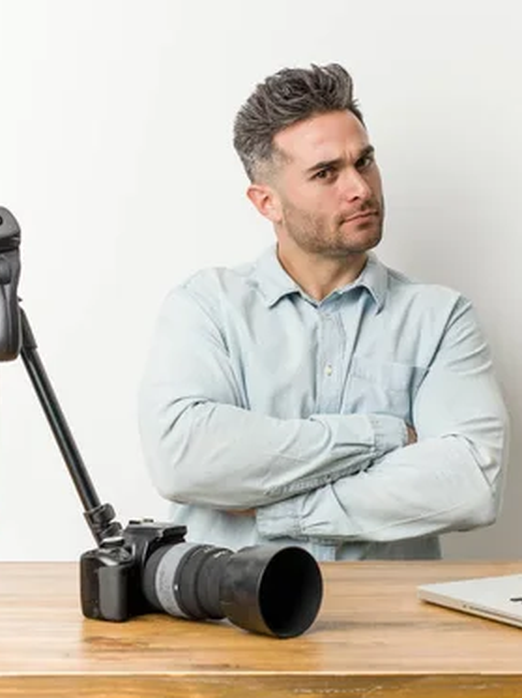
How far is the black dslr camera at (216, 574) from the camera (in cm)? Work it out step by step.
Edges: (80, 567), (322, 591)
Real size ≈ 26.9 cm
Apparent size = √((322 - 80)² + (591 - 567)²) = 243 px
Focal length ≈ 1450 px
Depth = focal length × real size / apparent size = 1450 × 26.9 / 243 = 160.5 cm
